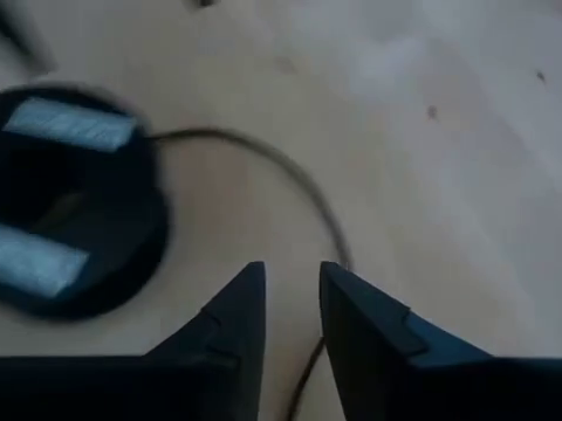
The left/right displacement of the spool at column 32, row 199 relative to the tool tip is 7.4 cm to the left.
